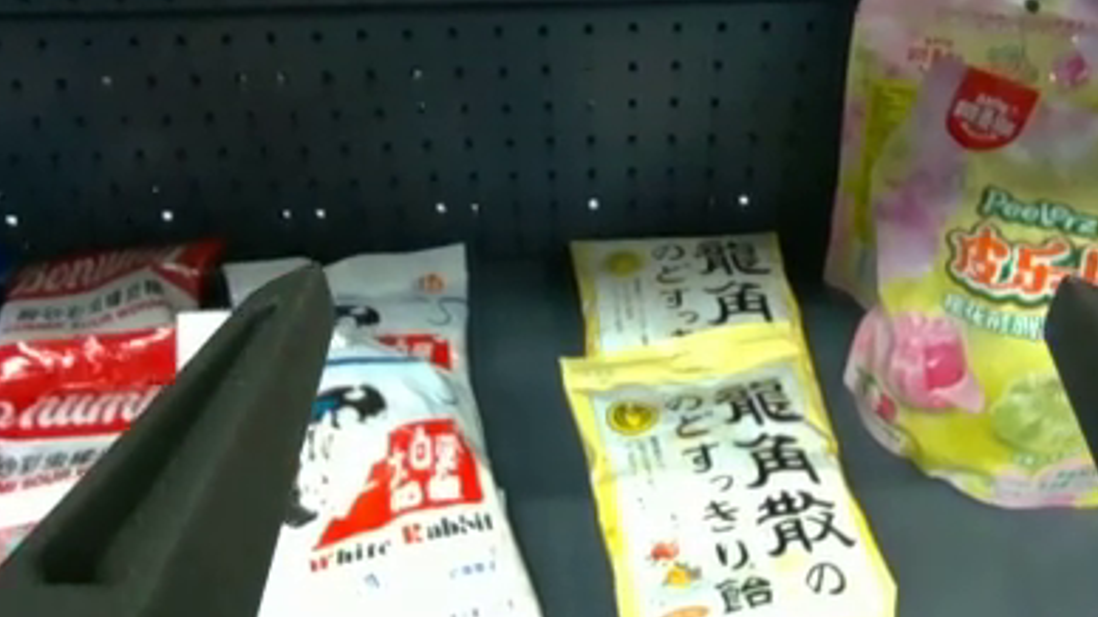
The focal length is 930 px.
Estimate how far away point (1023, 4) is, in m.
0.390
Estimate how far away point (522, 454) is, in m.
0.421
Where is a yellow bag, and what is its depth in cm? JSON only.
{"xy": [745, 556], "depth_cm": 37.0}
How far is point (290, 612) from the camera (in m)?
0.336
